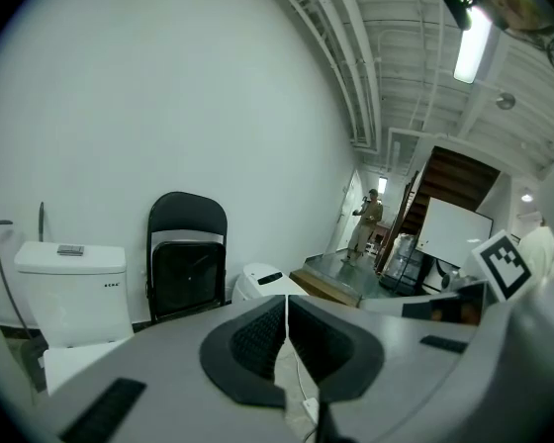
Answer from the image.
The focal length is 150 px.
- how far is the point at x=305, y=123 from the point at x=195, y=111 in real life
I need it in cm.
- It's about 100.9 centimetres.
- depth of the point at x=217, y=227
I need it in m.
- It's 0.857 metres away.
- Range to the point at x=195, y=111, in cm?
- It's about 59.7 centimetres away.
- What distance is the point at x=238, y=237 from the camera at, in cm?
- It's roughly 110.6 centimetres from the lens.
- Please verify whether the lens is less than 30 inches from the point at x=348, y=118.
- No
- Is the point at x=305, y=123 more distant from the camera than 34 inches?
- Yes
